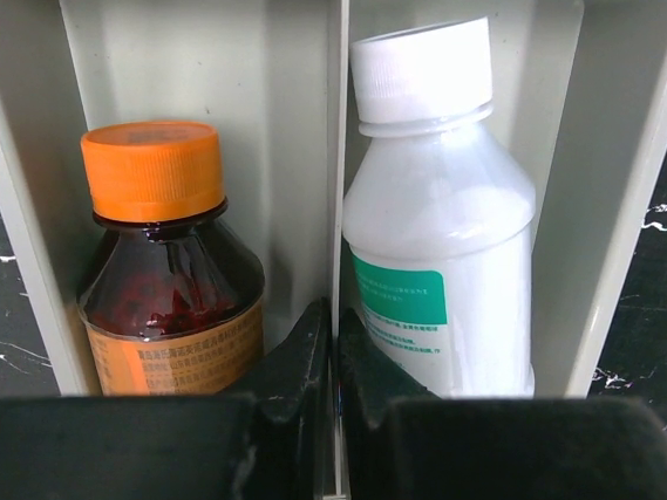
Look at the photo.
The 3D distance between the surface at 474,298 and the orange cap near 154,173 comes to 7.7 centimetres.
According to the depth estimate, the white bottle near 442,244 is 10.3 centimetres from the camera.
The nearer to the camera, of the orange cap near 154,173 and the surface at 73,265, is the orange cap near 154,173.
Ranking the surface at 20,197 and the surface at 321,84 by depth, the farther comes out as the surface at 321,84.
